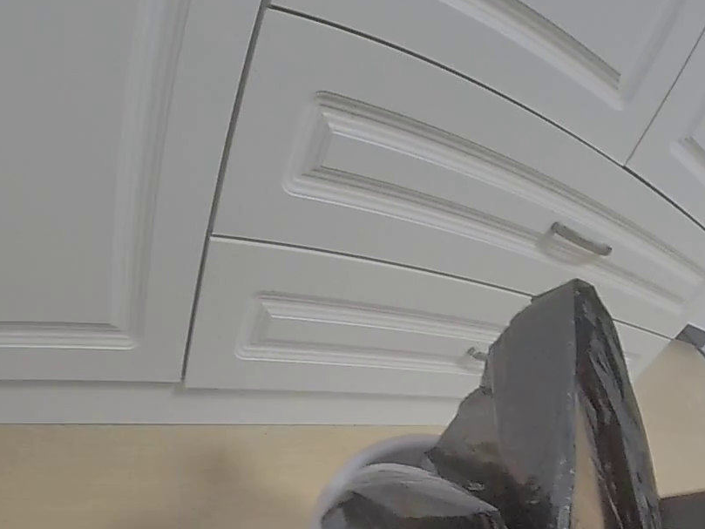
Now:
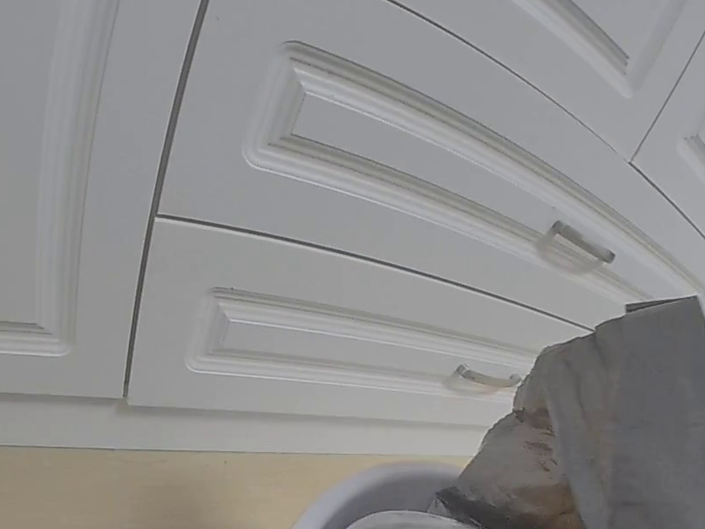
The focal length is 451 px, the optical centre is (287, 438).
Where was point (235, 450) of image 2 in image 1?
[275, 423]
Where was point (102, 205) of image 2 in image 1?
[167, 228]
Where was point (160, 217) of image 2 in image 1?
[214, 236]
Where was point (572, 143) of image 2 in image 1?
[568, 155]
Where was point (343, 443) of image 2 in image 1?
[369, 416]
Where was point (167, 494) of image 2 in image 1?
[218, 462]
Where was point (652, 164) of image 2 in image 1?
[647, 166]
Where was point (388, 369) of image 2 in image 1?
[407, 353]
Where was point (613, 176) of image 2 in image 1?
[609, 180]
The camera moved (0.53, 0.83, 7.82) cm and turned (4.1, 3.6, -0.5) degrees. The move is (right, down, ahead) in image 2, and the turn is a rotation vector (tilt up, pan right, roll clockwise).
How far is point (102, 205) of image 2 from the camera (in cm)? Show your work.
Match in image 1: (167, 228)
Lens distortion: too large to triangulate
Depth by eye ≈ 27.1 cm
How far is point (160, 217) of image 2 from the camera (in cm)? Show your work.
Match in image 1: (214, 236)
Lens distortion: too large to triangulate
Depth by eye ≈ 29.1 cm
